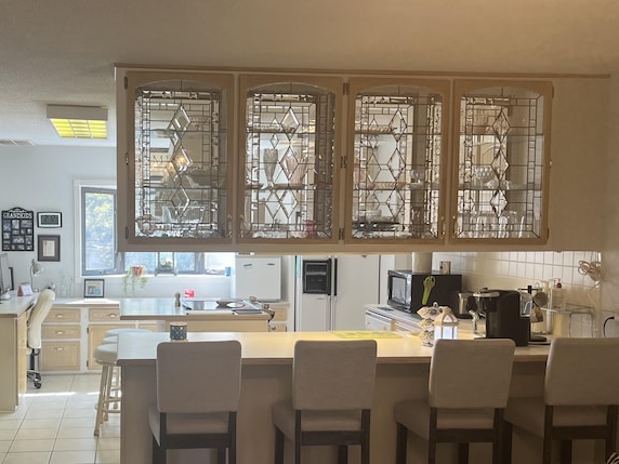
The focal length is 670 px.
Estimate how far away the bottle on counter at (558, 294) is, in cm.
391.8
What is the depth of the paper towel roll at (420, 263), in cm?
526.6
